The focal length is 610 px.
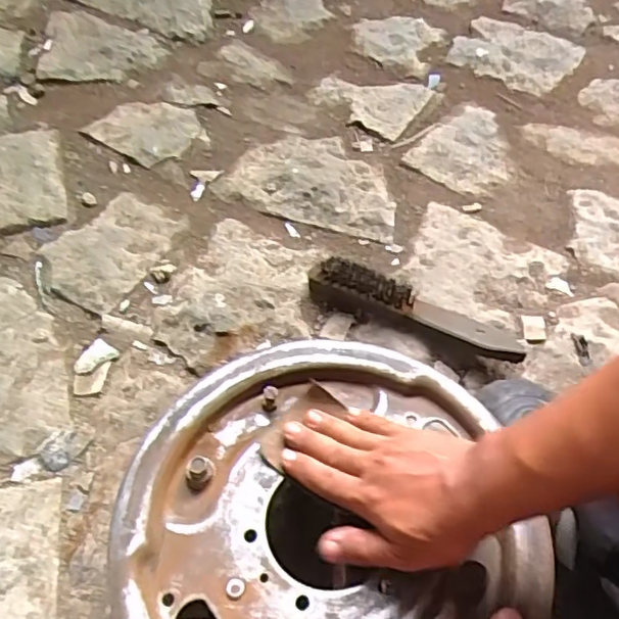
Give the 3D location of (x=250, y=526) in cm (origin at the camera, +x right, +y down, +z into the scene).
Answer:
(-4.2, 15.4, 43.3)

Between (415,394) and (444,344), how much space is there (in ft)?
0.440

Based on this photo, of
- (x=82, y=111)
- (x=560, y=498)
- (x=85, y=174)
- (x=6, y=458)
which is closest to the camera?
(x=560, y=498)

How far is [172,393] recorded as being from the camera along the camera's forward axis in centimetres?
59.1

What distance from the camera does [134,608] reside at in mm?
389

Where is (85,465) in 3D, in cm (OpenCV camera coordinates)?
(-20.3, 14.1, 55.2)

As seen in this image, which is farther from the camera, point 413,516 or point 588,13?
point 588,13

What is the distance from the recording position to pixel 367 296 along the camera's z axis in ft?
2.079

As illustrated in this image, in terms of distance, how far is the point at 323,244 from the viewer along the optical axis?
0.715m

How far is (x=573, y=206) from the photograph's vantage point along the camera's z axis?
2.476 feet

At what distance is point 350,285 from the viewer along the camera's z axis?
2.092ft

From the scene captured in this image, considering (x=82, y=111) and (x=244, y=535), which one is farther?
(x=82, y=111)

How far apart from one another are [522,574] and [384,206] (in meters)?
0.445

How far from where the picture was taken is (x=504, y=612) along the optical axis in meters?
0.382

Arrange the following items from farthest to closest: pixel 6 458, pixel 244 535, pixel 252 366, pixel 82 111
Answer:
pixel 82 111 > pixel 6 458 > pixel 252 366 > pixel 244 535

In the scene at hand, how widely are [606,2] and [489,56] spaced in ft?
0.926

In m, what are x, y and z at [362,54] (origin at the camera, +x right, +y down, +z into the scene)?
(0.079, -0.383, 0.917)

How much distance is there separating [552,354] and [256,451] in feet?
1.089

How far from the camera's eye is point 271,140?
0.809m

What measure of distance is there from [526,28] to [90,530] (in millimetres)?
918

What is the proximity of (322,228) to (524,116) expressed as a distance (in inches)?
14.29

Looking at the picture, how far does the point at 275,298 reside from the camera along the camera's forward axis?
65.6 centimetres

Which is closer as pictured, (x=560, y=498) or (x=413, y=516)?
(x=560, y=498)
